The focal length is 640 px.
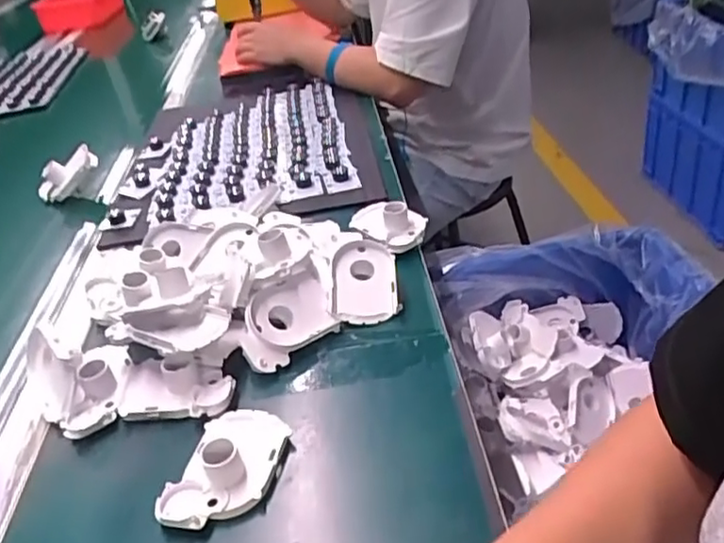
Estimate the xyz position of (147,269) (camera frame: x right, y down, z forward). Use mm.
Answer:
(-208, -2, 623)

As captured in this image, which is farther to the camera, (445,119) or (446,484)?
(445,119)

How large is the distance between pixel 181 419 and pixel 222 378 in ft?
0.152

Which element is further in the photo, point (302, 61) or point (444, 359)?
point (302, 61)

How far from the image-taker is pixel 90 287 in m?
0.610

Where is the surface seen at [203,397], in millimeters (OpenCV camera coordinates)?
(-130, 103, 528)

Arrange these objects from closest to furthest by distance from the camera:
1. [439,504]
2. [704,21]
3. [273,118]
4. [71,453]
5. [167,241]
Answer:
[439,504], [71,453], [167,241], [273,118], [704,21]

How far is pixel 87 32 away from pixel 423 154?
102.8 centimetres

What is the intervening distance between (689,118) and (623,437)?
58.21 inches

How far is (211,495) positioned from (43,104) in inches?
40.95

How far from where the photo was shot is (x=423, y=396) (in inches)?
20.32

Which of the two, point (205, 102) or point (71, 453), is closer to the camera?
point (71, 453)

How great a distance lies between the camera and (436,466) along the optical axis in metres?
0.464

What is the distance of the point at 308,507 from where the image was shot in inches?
17.49

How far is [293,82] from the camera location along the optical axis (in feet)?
3.450

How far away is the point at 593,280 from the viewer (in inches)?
36.58

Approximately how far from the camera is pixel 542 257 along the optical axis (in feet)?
2.996

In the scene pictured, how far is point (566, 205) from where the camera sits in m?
1.471

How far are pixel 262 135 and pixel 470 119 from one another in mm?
382

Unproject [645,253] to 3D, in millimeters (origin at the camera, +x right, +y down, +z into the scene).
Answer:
(381, -25, 866)

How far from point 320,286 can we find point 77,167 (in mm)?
466

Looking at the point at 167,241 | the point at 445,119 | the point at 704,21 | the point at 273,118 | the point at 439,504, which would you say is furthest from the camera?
the point at 704,21

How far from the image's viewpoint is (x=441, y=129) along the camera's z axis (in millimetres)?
1138
